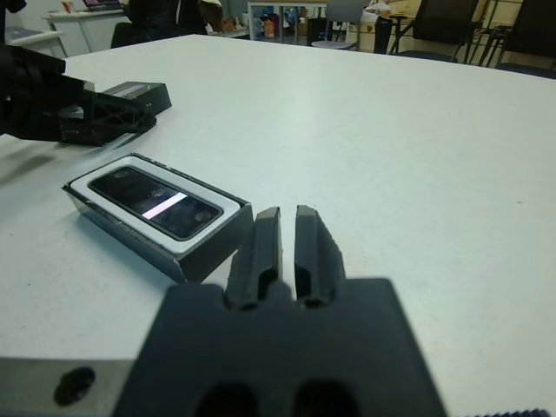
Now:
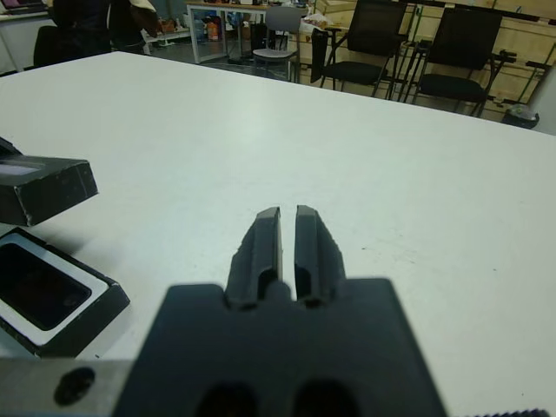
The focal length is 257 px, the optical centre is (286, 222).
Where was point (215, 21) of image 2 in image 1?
[272, 18]
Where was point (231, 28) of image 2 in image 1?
[288, 25]
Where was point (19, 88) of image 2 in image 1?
[108, 60]
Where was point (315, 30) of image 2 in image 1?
[380, 18]
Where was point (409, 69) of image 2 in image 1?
[483, 57]
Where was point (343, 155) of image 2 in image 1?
[459, 112]
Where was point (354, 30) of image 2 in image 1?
[421, 17]
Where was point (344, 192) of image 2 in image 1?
[474, 145]
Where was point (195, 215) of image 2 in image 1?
[304, 160]
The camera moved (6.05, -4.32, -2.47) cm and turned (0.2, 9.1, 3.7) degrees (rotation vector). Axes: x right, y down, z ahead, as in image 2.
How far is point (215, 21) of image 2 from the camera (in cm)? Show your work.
Same point in image 1: (272, 18)
Lens distortion: small
Corrected for the turn = (272, 18) rotated by (-0.2, -9.1, -3.7) degrees = (217, 17)
Shift in y = 17 − 21 = -4 px, too small to triangulate
Estimated depth ≈ 428.0 cm
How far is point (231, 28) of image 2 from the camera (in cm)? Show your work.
Same point in image 1: (288, 25)
Lens distortion: small
Corrected for the turn = (288, 25) rotated by (-0.2, -9.1, -3.7) degrees = (234, 25)
Shift in x = 234 − 231 = 3 px, too small to triangulate
Estimated depth ≈ 420.6 cm
